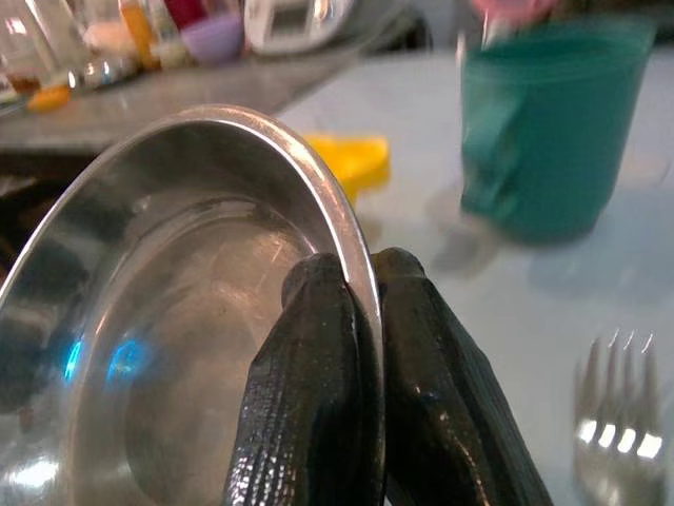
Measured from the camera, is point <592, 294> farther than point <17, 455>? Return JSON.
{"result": true}
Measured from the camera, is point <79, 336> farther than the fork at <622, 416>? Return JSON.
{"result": true}
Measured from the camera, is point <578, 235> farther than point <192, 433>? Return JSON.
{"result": true}
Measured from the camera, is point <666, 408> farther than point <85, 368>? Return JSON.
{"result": false}
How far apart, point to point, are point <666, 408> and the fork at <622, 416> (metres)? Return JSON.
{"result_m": 0.013}
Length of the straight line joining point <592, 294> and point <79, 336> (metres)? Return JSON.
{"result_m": 0.213}
